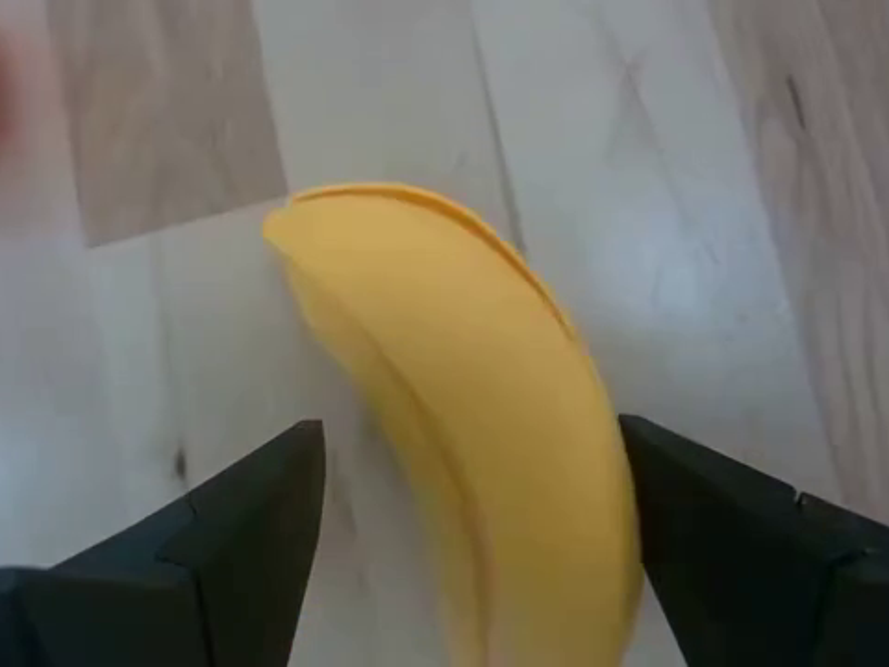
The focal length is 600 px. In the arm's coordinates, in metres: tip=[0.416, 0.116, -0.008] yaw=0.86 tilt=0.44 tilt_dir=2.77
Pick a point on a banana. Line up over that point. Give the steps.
Banana: at (445, 330)
Spot straight below the gripper: (471, 439)
Offset right in the image ≈ -0.002 m
Offset up in the image ≈ 0.018 m
Image right, in the arm's axes = (cos(yaw), sin(yaw)) = (cos(0.86), sin(0.86)) = (0.652, 0.758)
Image up, in the arm's axes = (-sin(yaw), cos(yaw)) = (-0.758, 0.652)
Move = offset right × image right + offset up × image up = -0.002 × (0.652, 0.758) + 0.018 × (-0.758, 0.652) = (-0.015, 0.010) m
Target = tip + move = (0.416, 0.116) + (-0.015, 0.010) = (0.401, 0.126) m
Distance to move = √((-0.015)² + 0.010²) = 0.018 m
Lined up before the move (within 0.02 m)? 0.018 < 0.02, so yes
